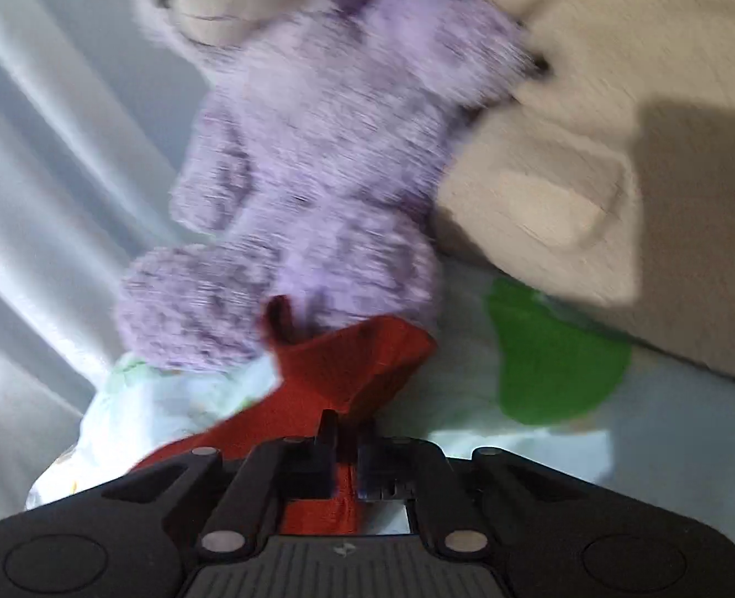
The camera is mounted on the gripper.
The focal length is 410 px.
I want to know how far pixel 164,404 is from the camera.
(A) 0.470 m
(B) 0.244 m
B
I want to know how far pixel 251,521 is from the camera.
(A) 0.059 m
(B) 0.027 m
A
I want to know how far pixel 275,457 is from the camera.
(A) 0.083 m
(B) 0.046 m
A
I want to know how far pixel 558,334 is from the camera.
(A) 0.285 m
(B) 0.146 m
B
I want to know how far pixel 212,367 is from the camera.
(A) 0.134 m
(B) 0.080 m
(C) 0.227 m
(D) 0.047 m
C
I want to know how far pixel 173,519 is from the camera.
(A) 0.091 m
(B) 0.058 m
B
